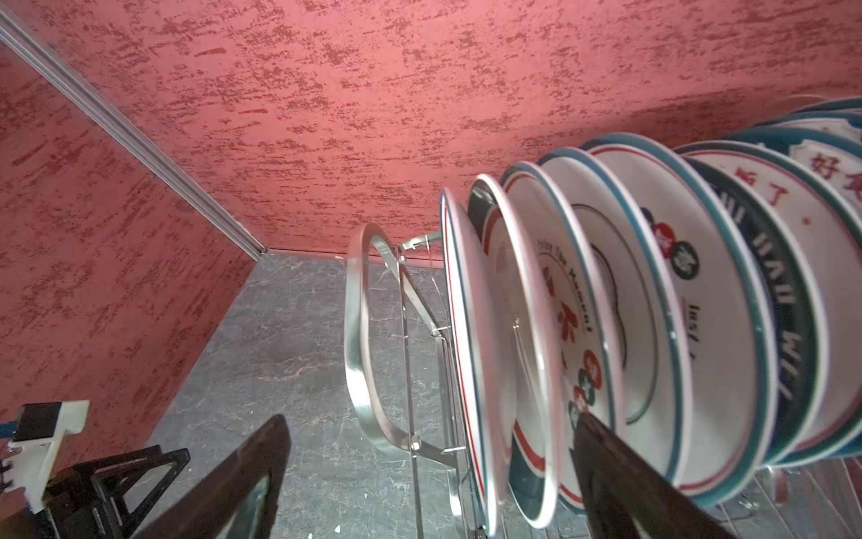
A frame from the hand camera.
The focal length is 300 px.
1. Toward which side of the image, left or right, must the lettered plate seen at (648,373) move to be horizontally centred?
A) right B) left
B)
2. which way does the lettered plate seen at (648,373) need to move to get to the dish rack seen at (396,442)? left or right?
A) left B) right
A)
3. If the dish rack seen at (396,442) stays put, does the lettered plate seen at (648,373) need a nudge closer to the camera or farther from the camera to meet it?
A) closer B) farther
B)
